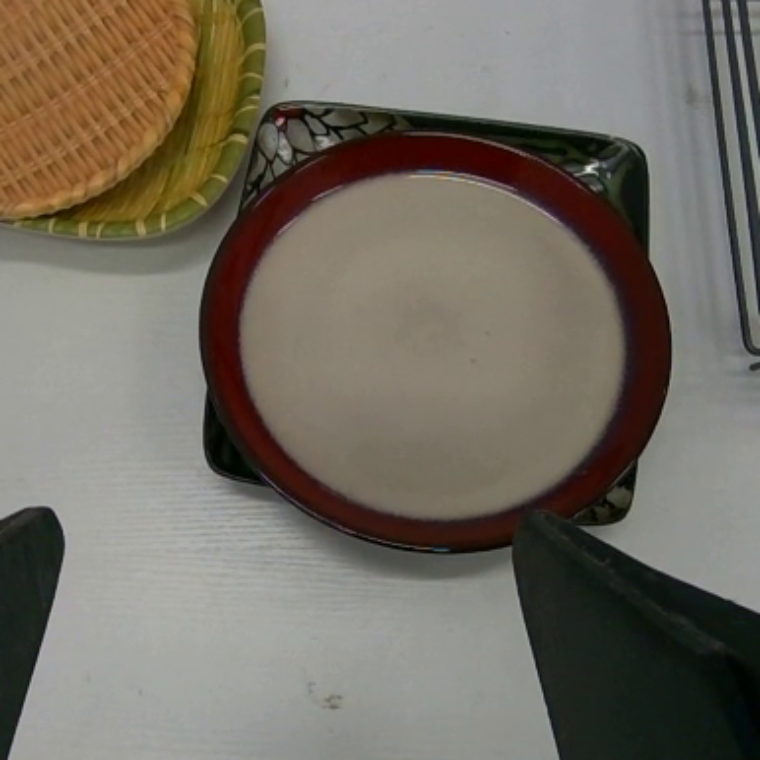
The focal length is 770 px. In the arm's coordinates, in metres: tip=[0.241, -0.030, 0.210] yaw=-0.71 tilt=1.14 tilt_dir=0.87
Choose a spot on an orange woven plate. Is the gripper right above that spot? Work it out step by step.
Orange woven plate: pixel (0, 85)
Spot straight below the gripper: (310, 589)
Gap right in the picture ≈ -0.153 m
Gap up in the picture ≈ 0.241 m
Picture right, in the arm's axes = (cos(yaw), sin(yaw)) = (cos(-0.71), sin(-0.71)) = (0.758, -0.652)
Picture up, in the arm's axes = (-sin(yaw), cos(yaw)) = (0.652, 0.758)
Move = gap right * picture right + gap up * picture up = -0.153 * (0.758, -0.652) + 0.241 * (0.652, 0.758) = (0.041, 0.282) m
Goal = tip + move = (0.241, -0.030) + (0.041, 0.282) = (0.282, 0.252) m
Length of the move = sqrt(0.041^2 + 0.282^2) = 0.285 m
Lined up (within 0.02 m)? 0.285 >= 0.02, so no
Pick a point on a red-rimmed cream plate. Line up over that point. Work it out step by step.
Red-rimmed cream plate: pixel (434, 317)
Spot straight below the gripper: (310, 589)
Gap right in the picture ≈ 0.056 m
Gap up in the picture ≈ 0.119 m
Picture right, in the arm's axes = (cos(yaw), sin(yaw)) = (cos(-0.71), sin(-0.71)) = (0.758, -0.652)
Picture up, in the arm's axes = (-sin(yaw), cos(yaw)) = (0.652, 0.758)
Move = gap right * picture right + gap up * picture up = 0.056 * (0.758, -0.652) + 0.119 * (0.652, 0.758) = (0.120, 0.054) m
Goal = tip + move = (0.241, -0.030) + (0.120, 0.054) = (0.361, 0.024) m
Length of the move = sqrt(0.120^2 + 0.054^2) = 0.132 m
Lined up before the move (within 0.02 m)? 0.132 >= 0.02, so no
